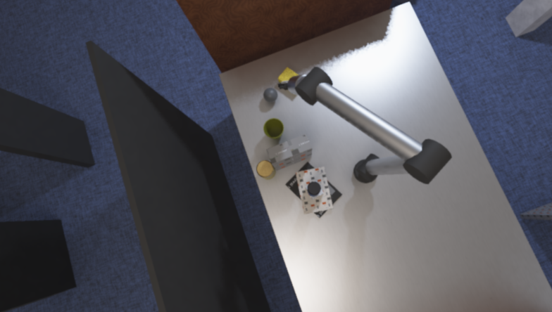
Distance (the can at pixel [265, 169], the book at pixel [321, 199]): 0.3 m
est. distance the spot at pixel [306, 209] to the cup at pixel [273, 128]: 0.4 m
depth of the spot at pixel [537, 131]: 2.2 m
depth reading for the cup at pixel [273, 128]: 1.5 m
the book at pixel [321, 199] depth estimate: 1.4 m
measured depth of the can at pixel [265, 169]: 1.3 m
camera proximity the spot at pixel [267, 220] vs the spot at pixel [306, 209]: the spot at pixel [306, 209]
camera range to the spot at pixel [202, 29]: 1.4 m
